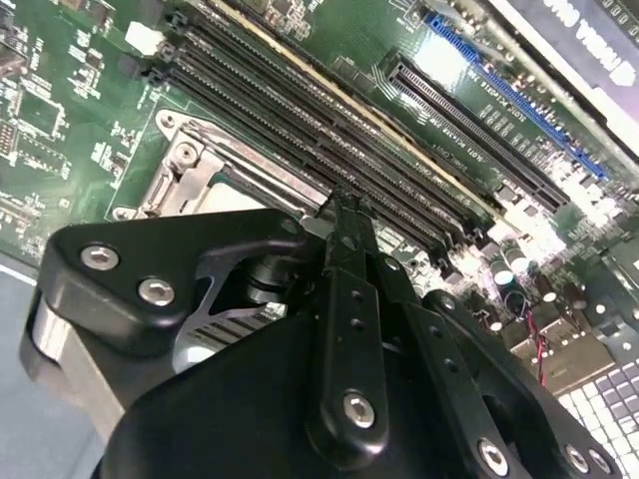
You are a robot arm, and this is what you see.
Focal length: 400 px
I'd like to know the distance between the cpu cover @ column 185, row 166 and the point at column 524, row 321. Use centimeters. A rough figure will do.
18 centimeters
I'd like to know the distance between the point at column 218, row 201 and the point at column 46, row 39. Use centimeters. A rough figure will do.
8 centimeters
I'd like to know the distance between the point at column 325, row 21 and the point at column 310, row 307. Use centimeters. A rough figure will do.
10 centimeters
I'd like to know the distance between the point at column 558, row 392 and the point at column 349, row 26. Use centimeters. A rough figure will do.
18 centimeters
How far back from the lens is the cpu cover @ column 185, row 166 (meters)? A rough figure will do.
0.16 meters
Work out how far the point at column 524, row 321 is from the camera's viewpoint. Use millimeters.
200 millimeters
